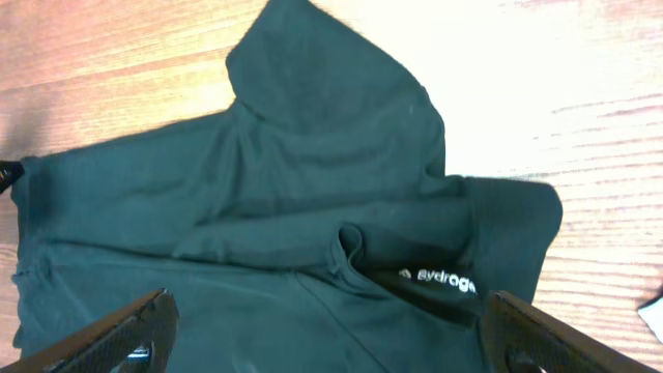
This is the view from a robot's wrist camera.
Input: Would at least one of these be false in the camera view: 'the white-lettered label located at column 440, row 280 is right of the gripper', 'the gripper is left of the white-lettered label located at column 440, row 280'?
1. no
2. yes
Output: 1. no
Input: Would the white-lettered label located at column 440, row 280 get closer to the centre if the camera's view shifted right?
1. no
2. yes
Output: 2. yes
